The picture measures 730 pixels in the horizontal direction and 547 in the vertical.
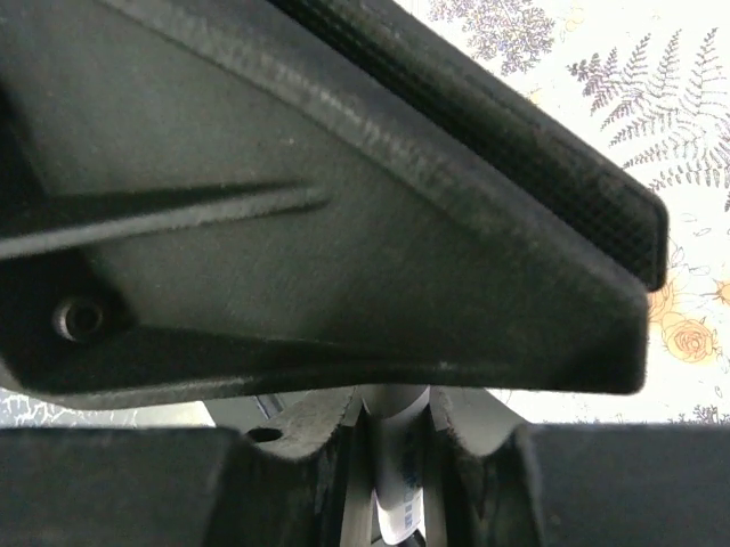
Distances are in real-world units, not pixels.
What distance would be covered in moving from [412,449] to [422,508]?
1.9 cm

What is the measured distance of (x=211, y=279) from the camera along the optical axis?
0.065 meters

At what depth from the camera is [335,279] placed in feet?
0.187

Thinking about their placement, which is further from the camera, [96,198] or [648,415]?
[648,415]

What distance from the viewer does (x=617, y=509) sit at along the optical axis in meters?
0.029

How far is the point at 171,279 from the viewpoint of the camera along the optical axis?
0.068 metres

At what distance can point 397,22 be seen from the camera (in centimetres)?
5.4

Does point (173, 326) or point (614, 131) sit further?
point (614, 131)

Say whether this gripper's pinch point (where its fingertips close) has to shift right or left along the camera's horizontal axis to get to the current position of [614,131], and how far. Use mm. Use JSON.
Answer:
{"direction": "right", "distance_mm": 156}

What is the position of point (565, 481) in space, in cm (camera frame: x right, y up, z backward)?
(1.3, -1.3, -3.1)

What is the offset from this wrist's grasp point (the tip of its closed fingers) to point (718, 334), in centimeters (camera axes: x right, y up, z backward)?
(20.7, -1.8, -13.7)

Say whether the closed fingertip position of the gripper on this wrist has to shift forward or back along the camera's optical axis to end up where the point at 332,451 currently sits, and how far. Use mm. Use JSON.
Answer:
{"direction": "back", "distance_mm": 86}

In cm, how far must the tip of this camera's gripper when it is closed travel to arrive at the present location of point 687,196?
25.3

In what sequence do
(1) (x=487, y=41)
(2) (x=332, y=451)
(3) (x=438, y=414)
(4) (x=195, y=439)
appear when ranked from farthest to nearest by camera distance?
(1) (x=487, y=41) → (3) (x=438, y=414) → (2) (x=332, y=451) → (4) (x=195, y=439)

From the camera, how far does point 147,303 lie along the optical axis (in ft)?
0.238

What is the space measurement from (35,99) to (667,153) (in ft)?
1.114

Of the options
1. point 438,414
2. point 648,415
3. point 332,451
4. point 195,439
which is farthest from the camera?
point 648,415

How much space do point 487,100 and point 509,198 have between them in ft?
0.043

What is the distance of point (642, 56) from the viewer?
0.310m

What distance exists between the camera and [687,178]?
0.972 feet

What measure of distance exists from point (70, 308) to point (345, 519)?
0.153 feet

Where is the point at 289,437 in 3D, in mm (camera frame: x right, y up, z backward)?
(-11, -24, -72)

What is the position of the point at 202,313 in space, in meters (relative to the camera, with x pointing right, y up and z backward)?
(-0.022, -0.006, -0.069)

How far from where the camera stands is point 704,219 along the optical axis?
29.1 cm

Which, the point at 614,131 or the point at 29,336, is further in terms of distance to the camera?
the point at 614,131

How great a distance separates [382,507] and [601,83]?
0.320 metres
